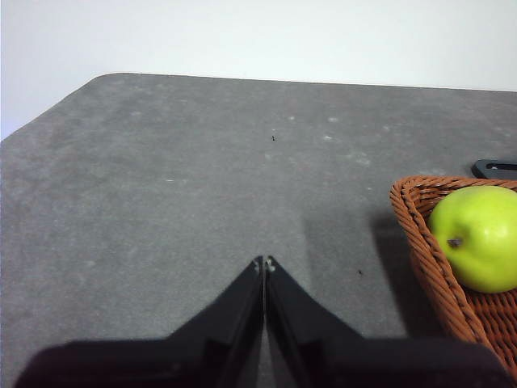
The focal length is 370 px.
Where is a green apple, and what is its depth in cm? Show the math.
Position in the image: (472, 222)
Edge pixels: (472, 187), (472, 288)
Size in pixels = 288 − 187 = 101 px
Actual size ≈ 6.9 cm
Distance from the camera = focal length × actual size ÷ size in pixels = 370 × 6.9 ÷ 101 = 25.3 cm
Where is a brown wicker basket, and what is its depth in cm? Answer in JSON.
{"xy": [474, 317], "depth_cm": 18.9}
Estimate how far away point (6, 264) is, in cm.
29.0
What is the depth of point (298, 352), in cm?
7.3
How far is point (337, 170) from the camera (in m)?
0.443
